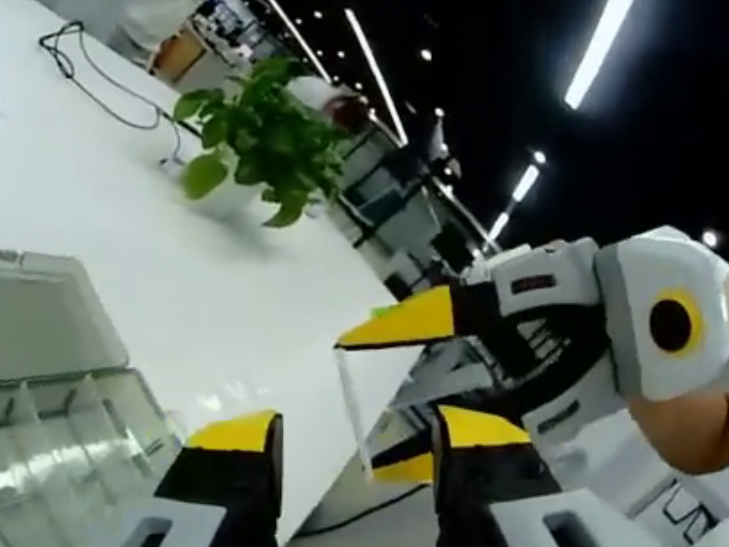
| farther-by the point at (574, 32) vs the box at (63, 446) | 2.0 metres. |
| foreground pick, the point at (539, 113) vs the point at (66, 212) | The point at (66, 212). |
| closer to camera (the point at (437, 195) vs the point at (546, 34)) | The point at (546, 34). |
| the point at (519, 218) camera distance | 5.1 metres. |
